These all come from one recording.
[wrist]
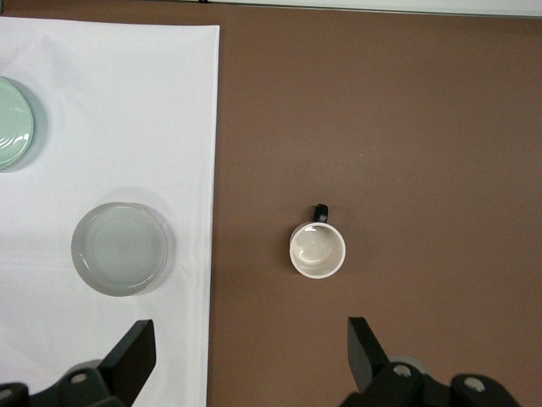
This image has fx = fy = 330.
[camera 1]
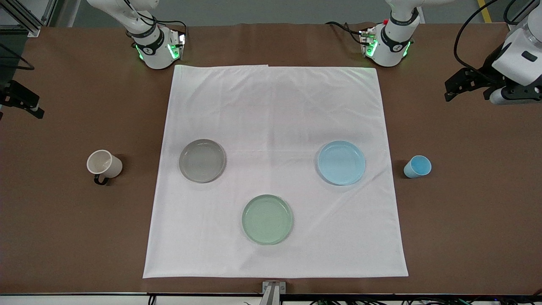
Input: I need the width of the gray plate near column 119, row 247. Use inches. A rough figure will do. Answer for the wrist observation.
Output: approx. 8 inches
